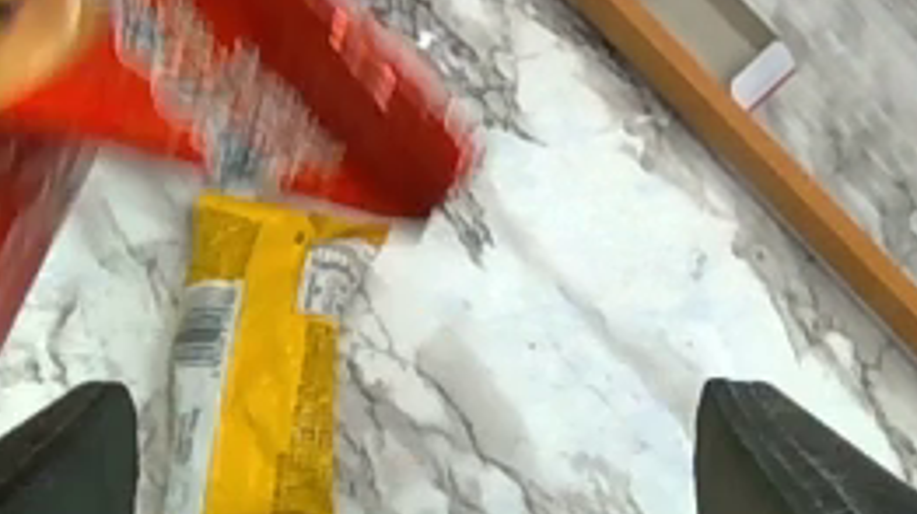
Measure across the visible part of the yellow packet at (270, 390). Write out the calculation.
True span ≈ 4.6 cm
Edges: (173, 379), (332, 398)
Span in the image = √((332 - 173)² + (398 - 379)²) = 160 px
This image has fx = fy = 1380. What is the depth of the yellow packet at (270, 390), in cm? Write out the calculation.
Depth = focal length × true span / span in the image = 1380 × 4.6 / 160 = 39.7 cm
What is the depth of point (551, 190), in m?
0.491
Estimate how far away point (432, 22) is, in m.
0.510
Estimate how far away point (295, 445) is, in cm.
38.0
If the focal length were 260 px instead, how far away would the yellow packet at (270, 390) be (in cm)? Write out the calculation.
Depth = focal length × true span / span in the image = 260 × 4.6 / 160 = 7.5 cm
